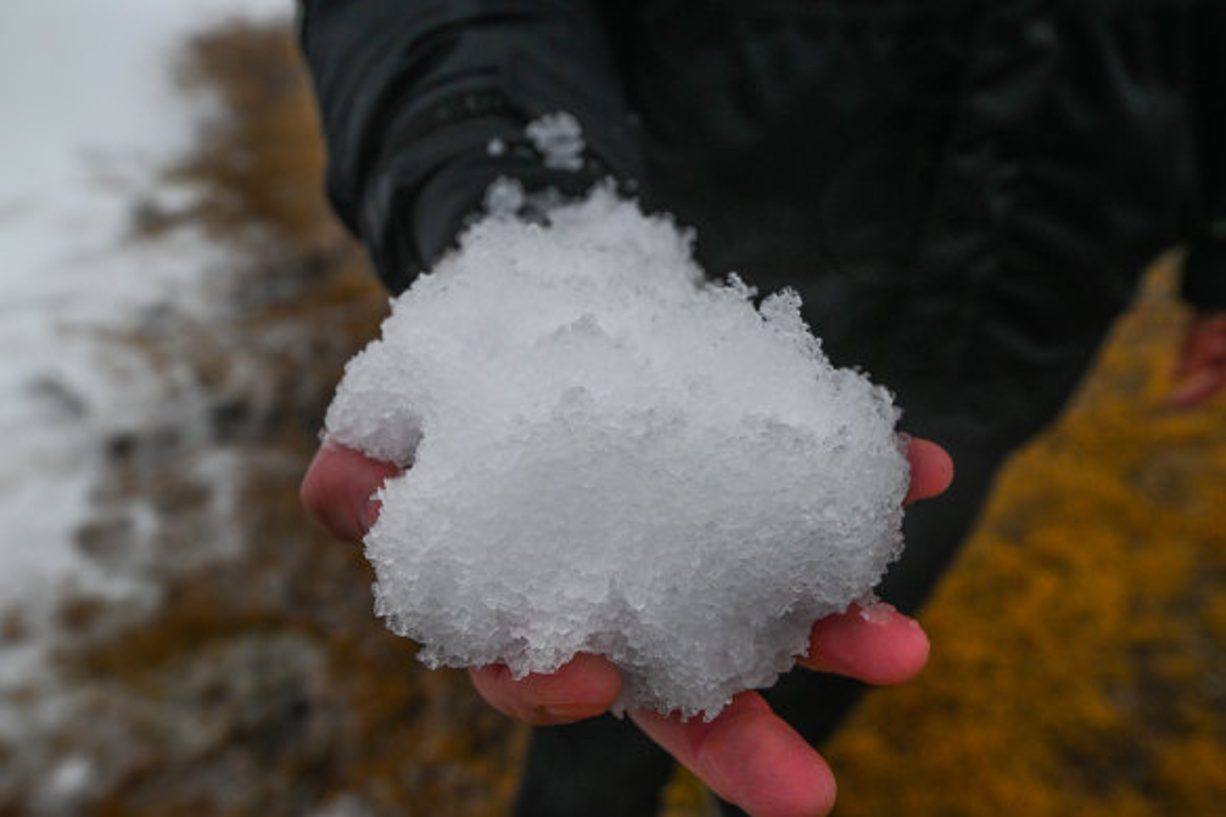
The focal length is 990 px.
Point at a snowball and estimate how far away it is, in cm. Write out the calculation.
Position in the image: (618, 463)
Edges: (353, 362), (886, 563)
Size in pixels = sqrt((886 - 353)^2 + (563 - 362)^2) = 570 px
Real size ≈ 13.0 cm
Distance = focal length * real size / size in pixels = 990 * 13.0 / 570 = 22.6 cm
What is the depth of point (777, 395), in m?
0.23
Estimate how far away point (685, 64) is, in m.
0.32
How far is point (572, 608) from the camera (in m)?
0.22
